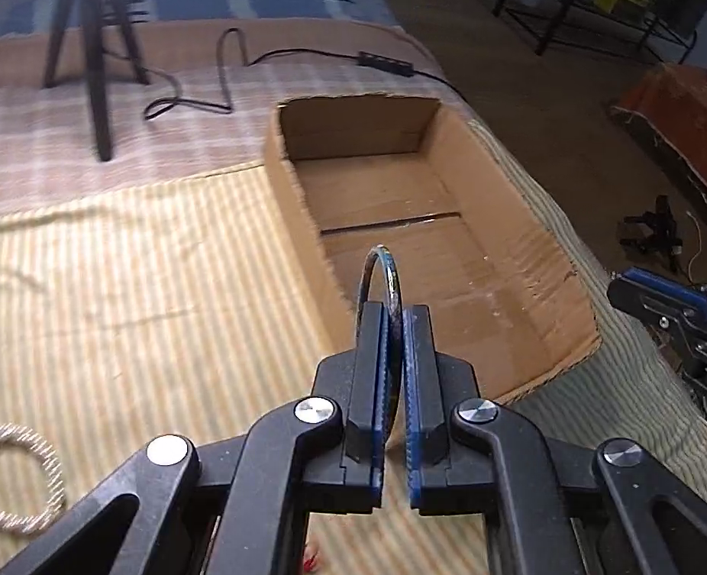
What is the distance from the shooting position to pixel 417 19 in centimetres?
143.2

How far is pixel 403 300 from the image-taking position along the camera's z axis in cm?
34.1

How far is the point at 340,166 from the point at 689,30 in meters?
2.530

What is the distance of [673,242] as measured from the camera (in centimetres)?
96.4

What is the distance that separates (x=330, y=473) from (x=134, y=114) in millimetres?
399

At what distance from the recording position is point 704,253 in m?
1.164

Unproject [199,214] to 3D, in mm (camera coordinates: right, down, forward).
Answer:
(-114, -51, 333)

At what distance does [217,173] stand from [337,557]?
290mm

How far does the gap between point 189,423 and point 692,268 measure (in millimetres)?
1341

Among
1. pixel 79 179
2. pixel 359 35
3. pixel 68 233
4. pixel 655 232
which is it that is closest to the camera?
pixel 68 233

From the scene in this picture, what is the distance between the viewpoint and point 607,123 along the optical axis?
142.6 cm

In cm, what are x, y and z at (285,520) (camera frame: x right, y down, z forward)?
(-0.9, 3.1, 5.5)

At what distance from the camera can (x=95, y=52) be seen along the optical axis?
0.291 m

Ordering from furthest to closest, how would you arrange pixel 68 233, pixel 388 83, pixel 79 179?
pixel 388 83 > pixel 79 179 > pixel 68 233

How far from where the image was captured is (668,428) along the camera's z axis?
0.342 metres

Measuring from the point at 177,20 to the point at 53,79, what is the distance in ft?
0.589

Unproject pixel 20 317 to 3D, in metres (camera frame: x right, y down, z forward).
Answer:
(-0.212, 0.030, 0.246)

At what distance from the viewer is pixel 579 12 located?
190.3 cm

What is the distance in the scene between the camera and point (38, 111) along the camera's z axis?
335mm

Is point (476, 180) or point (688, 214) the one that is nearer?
point (476, 180)

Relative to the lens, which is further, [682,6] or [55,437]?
[682,6]

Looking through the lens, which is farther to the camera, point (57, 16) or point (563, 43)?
point (563, 43)

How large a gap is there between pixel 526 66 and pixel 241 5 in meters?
1.278
